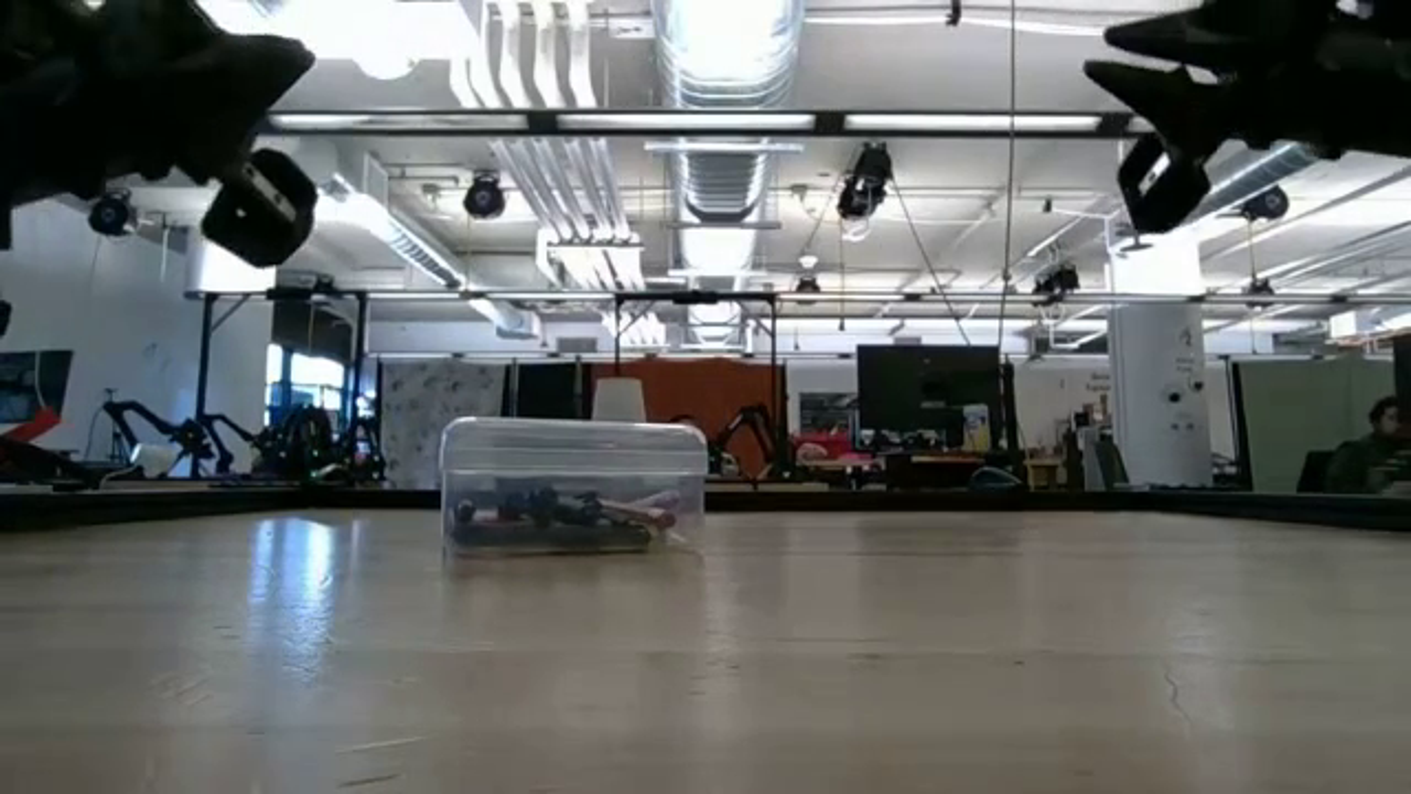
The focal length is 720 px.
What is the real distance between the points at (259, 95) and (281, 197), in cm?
10.4
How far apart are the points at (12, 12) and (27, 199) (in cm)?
13.0
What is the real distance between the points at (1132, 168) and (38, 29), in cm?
63.1
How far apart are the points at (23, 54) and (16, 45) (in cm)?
0.7
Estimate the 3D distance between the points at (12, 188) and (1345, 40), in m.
0.67
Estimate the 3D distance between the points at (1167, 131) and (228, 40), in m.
0.48
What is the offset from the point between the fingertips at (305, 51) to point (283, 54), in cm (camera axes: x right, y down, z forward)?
-0.6, 0.5, -0.8
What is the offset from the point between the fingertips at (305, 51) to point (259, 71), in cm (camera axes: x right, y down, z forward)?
-1.8, 1.2, -0.6
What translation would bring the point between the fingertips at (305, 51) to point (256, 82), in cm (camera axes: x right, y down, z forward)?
-2.3, 1.4, 0.1
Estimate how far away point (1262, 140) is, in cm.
38.4
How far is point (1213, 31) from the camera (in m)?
0.35
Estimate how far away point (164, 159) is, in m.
0.36
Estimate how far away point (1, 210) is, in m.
0.38
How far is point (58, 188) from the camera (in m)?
0.37
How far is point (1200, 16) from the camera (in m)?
0.37
